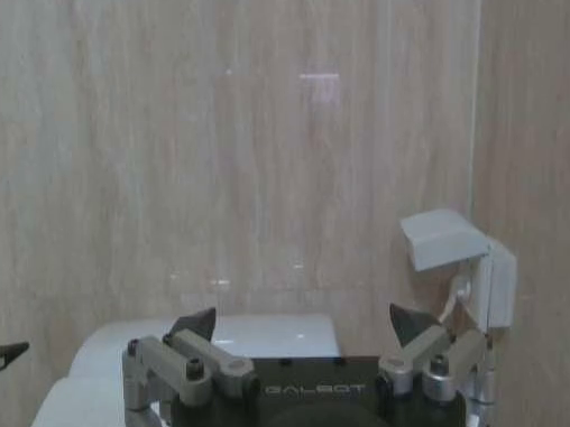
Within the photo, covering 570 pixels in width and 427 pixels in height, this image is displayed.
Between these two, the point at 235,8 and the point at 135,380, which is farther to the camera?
the point at 235,8

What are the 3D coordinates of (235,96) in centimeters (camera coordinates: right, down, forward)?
(-9.0, -15.8, 65.2)

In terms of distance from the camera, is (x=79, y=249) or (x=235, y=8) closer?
(x=235, y=8)

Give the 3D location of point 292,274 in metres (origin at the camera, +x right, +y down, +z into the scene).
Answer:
(0.014, 0.088, 0.706)

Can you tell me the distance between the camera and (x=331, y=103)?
652 mm

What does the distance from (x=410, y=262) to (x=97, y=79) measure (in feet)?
2.084

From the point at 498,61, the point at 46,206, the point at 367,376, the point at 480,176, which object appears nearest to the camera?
the point at 367,376

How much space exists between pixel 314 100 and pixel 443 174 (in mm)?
263

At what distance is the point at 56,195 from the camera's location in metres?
0.687

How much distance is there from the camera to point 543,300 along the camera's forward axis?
0.486 metres

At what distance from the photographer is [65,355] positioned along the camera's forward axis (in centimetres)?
74.2

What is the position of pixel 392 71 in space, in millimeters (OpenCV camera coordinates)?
(192, -191, 641)

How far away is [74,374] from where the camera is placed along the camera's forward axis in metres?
0.538

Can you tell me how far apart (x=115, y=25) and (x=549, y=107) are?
2.247ft

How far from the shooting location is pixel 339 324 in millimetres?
718

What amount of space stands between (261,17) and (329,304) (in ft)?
1.378

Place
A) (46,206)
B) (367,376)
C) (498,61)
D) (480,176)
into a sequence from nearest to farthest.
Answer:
(367,376), (498,61), (480,176), (46,206)

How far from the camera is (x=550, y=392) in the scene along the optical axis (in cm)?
47.7

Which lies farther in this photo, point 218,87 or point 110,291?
point 110,291

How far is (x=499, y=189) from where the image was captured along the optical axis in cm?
57.8

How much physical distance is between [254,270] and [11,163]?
0.478 metres

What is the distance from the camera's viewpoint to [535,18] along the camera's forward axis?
1.612 feet

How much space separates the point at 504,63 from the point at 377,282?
35.6cm
